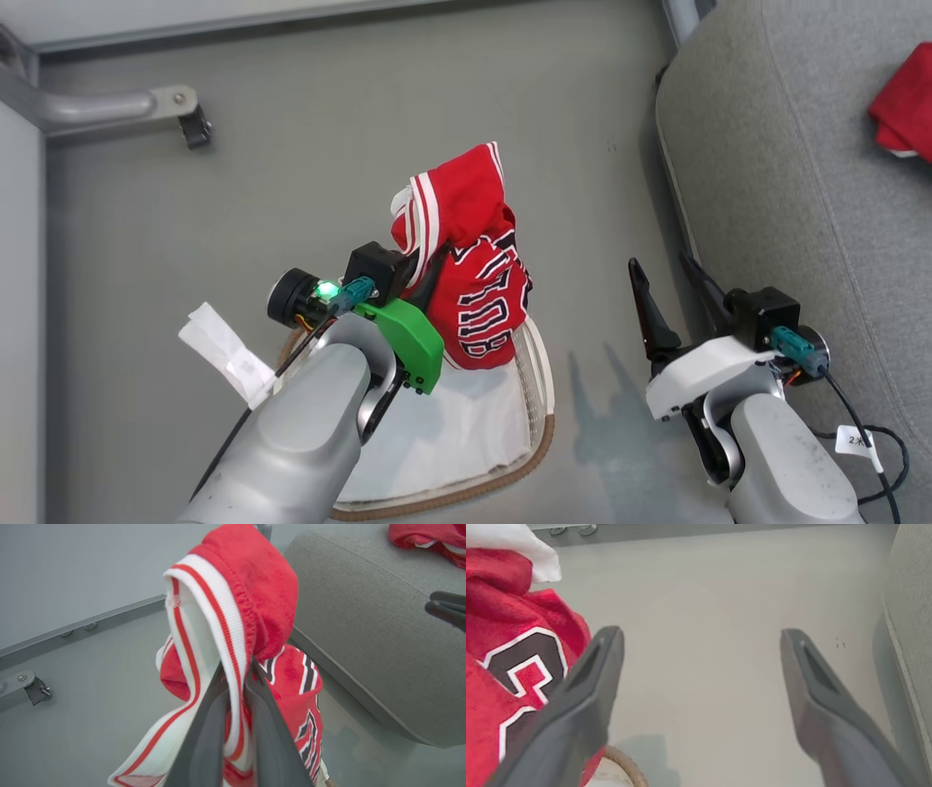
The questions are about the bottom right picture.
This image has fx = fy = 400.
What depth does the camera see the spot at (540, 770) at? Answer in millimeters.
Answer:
Approx. 70 mm.
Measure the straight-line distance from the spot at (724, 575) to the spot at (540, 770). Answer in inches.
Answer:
Approx. 24.4 in.
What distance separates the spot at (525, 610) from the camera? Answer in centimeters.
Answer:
Approx. 19.6 cm.
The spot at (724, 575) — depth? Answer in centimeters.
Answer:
Approx. 66.6 cm.
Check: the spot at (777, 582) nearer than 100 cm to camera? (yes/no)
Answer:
Yes.
